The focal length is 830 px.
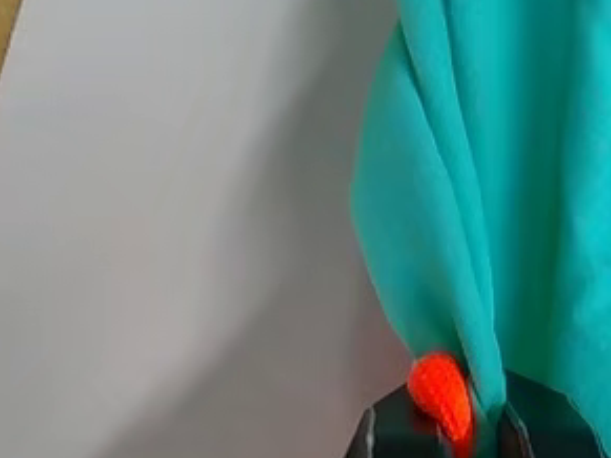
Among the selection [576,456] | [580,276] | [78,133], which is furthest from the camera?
[78,133]

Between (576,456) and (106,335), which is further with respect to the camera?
(106,335)

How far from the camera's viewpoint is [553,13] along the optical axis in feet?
0.36

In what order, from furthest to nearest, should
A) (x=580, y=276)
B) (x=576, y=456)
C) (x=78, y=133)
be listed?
1. (x=78, y=133)
2. (x=580, y=276)
3. (x=576, y=456)

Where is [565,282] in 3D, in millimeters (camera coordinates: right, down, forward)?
(32, 6, 98)

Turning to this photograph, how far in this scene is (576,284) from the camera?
0.10m

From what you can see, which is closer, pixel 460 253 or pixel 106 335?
pixel 460 253

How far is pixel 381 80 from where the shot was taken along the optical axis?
0.372 feet

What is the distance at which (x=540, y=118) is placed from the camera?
108mm

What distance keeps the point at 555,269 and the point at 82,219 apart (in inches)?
2.86

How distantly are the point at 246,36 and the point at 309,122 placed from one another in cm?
2.1

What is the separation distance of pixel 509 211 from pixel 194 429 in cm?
5.5

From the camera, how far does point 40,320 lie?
0.12m

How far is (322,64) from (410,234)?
6.4 cm

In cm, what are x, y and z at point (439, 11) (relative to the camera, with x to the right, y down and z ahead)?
(1.8, -2.9, 11.2)

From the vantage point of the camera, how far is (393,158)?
0.10m

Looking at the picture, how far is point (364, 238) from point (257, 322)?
0.094 ft

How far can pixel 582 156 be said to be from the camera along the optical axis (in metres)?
0.10

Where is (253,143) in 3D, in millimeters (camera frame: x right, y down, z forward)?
(-8, -14, 143)

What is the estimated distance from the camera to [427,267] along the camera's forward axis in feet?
0.31

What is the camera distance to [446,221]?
0.09 m
